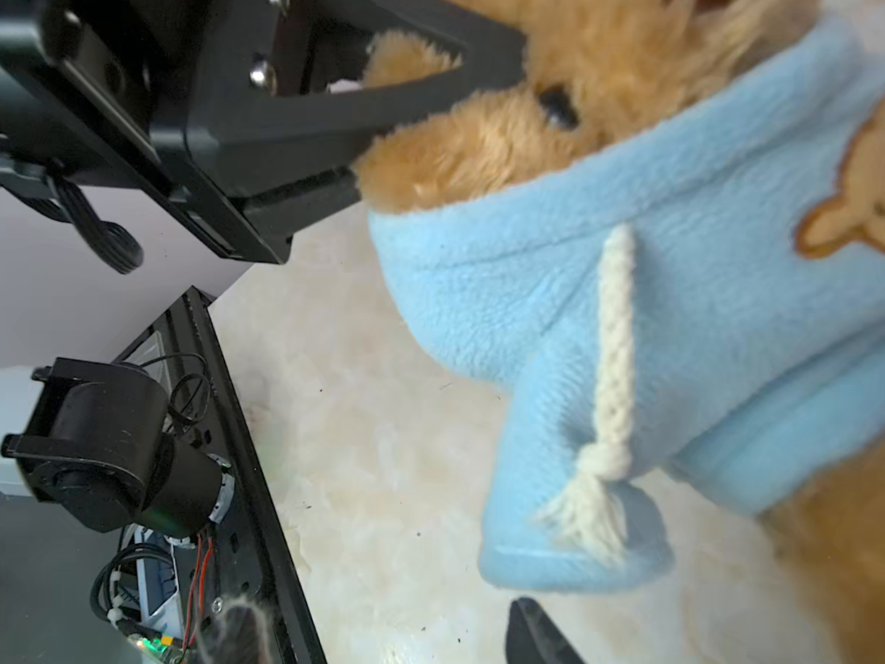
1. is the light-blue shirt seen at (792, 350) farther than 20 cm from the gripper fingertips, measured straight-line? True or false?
False.
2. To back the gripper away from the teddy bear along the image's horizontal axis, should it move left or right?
Left.
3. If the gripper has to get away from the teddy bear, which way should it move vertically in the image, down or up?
Down.
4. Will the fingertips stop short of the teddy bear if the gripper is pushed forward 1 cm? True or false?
True.
